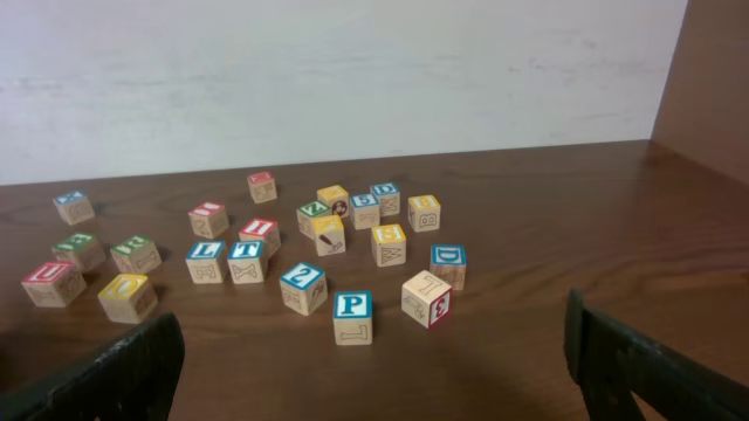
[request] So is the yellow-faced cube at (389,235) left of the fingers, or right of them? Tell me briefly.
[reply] Right for the yellow-faced cube at (389,235).
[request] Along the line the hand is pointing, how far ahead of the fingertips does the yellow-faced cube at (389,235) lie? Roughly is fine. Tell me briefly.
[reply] Roughly 26 cm.
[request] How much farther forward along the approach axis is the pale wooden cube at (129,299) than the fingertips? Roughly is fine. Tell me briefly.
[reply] Approx. 18 cm.
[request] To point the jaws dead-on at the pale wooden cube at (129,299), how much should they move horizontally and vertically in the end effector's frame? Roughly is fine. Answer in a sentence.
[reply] It's 20 cm left and 13 cm down.
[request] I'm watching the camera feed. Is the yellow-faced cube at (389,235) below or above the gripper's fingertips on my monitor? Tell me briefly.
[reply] The yellow-faced cube at (389,235) appears above the gripper's fingertips in the picture.
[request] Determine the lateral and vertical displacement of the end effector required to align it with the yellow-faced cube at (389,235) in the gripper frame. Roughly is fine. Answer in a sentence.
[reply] You'd move 2 cm right and 11 cm down.
